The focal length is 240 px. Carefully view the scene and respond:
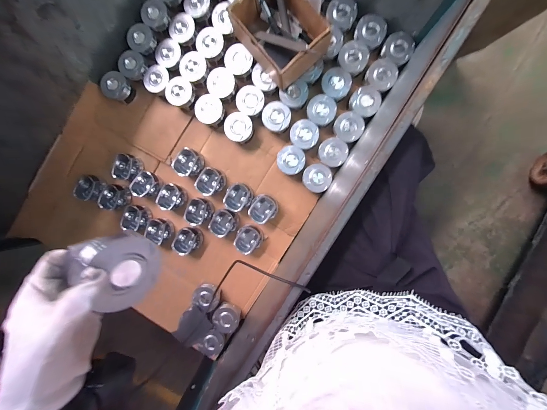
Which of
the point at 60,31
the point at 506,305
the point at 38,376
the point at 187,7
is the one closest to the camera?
the point at 38,376

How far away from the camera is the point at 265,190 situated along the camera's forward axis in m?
0.691

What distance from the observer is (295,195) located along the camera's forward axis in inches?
27.04

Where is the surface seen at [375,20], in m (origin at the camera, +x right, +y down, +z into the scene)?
(0.256, -0.463, 0.604)

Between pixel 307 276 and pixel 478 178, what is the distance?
1030mm

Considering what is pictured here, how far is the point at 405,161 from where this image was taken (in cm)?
41.9

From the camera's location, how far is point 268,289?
71.5 cm

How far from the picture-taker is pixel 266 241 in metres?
0.702

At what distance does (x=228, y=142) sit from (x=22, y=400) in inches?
23.31

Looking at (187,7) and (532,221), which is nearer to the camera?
(187,7)

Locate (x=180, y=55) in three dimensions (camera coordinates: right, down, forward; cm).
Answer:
(-25.8, -41.3, 66.6)

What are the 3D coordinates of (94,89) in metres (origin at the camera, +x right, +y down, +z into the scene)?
(-0.516, -0.334, 0.693)

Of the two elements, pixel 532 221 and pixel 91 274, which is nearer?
pixel 91 274

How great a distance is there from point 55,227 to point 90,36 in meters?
0.582

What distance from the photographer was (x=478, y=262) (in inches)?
39.57

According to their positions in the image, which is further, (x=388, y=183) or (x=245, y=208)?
(x=245, y=208)

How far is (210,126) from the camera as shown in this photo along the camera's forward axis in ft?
2.274

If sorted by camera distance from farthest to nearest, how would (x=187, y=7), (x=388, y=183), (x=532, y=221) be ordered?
(x=532, y=221)
(x=187, y=7)
(x=388, y=183)

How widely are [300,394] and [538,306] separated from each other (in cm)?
95.6

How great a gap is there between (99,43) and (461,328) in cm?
97.3

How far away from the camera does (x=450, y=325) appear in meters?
0.326

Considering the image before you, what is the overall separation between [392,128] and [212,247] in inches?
21.88

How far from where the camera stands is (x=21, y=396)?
184mm
